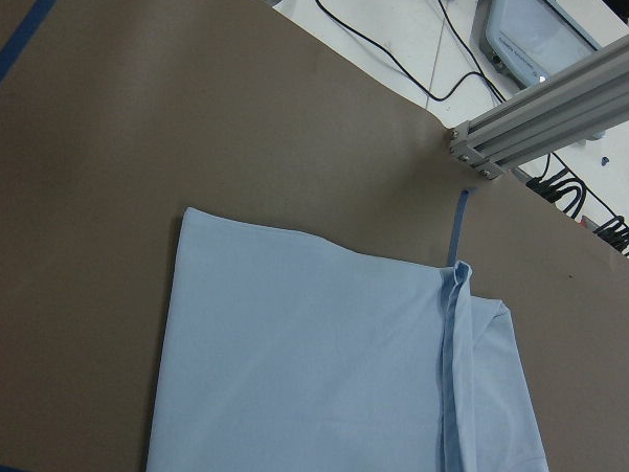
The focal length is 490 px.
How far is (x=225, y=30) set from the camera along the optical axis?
15.95 inches

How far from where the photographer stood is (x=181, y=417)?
1.026 ft

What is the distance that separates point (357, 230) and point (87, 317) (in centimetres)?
22.6

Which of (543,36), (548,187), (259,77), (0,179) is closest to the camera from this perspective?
(0,179)

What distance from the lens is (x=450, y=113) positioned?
70.0 cm

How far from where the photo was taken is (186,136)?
1.194 ft

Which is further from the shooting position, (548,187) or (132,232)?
(548,187)

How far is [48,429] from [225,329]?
0.121 meters

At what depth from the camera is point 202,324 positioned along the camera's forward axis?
33.5cm

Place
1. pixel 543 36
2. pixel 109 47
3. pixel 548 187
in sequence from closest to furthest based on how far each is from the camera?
pixel 109 47 < pixel 548 187 < pixel 543 36

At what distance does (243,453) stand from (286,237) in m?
0.161

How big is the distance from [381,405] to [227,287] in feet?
0.528

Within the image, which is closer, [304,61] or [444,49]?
[304,61]

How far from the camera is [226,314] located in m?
0.346

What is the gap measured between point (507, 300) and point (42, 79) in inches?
18.01

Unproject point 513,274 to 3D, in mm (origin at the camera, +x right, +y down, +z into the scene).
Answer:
(213, 42, 524)

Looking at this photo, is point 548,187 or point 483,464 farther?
point 548,187

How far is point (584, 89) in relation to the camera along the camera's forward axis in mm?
396

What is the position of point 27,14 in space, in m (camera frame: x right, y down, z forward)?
(-0.193, -0.149, 0.325)

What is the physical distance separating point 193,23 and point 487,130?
0.283 meters

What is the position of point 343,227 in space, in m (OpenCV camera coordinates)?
(0.025, -0.007, 0.420)

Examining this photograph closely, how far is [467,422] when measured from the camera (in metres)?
0.438

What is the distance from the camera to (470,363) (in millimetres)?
459
